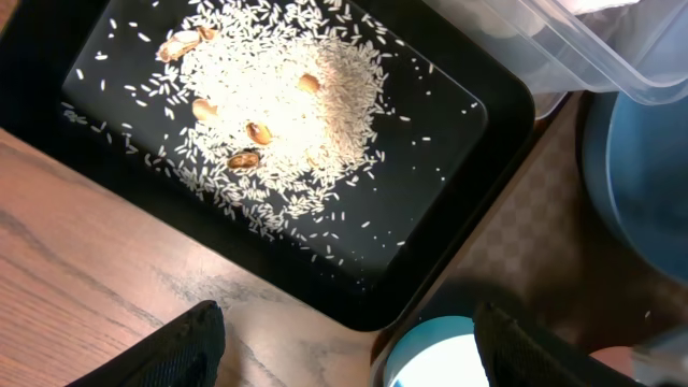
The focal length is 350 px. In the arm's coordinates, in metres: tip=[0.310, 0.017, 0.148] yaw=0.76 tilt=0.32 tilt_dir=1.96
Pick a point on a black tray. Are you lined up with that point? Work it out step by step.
Black tray: at (426, 211)
Going straight down, the gripper lands at: (319, 207)
Gap right in the picture ≈ 0.077 m
Gap up in the picture ≈ -0.003 m
Picture right, in the arm's axes = (cos(yaw), sin(yaw)) = (cos(0.76), sin(0.76)) = (0.725, 0.689)
Picture up, in the arm's axes = (-sin(yaw), cos(yaw)) = (-0.689, 0.725)
Move = gap right × picture right + gap up × picture up = 0.077 × (0.725, 0.689) + (-0.003) × (-0.689, 0.725) = (0.058, 0.051) m
Target = tip + move = (0.310, 0.017) + (0.058, 0.051) = (0.368, 0.068) m
Distance to move = √(0.058² + 0.051²) = 0.077 m
Lined up (within 0.02 m)? 0.077 ≥ 0.02, so no
